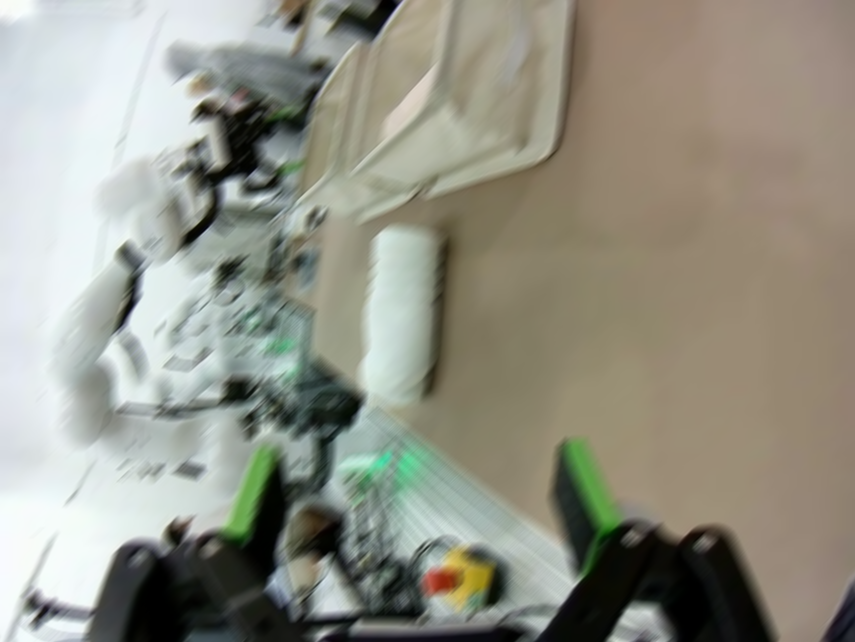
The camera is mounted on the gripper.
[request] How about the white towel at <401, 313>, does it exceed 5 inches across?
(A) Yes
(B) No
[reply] B
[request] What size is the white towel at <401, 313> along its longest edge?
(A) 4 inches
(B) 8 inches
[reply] B
